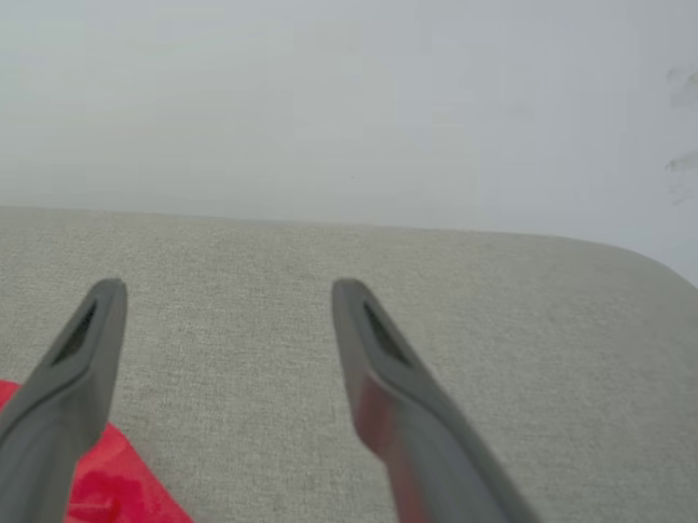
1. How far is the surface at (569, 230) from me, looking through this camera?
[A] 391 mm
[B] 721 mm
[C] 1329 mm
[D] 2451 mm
[B] 721 mm
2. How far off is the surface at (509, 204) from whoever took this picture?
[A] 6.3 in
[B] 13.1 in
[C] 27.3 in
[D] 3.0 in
[C] 27.3 in
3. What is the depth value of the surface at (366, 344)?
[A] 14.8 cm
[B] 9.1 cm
[B] 9.1 cm
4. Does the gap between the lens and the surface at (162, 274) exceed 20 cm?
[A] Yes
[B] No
[A] Yes
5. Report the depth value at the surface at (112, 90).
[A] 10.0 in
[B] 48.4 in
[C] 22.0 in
[C] 22.0 in
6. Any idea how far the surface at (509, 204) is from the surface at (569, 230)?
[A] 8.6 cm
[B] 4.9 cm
[A] 8.6 cm
